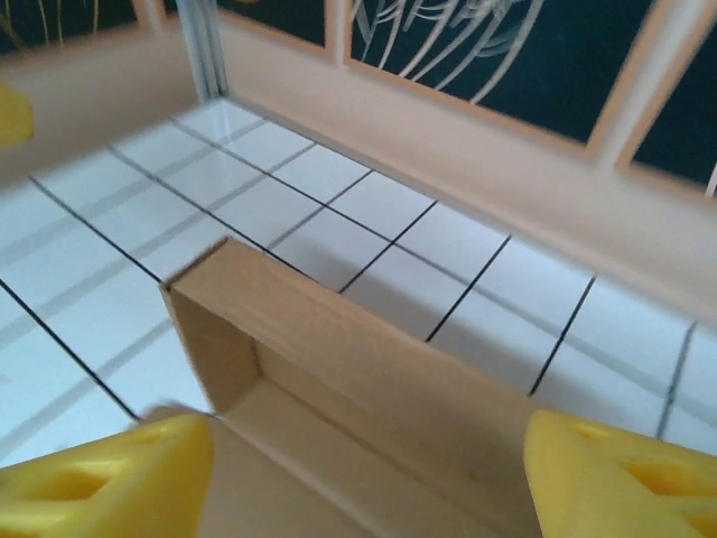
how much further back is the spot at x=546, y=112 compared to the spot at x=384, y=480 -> 12.3 cm
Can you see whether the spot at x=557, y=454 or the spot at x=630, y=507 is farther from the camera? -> the spot at x=557, y=454
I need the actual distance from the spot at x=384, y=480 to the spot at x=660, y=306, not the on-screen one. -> 34.2 cm
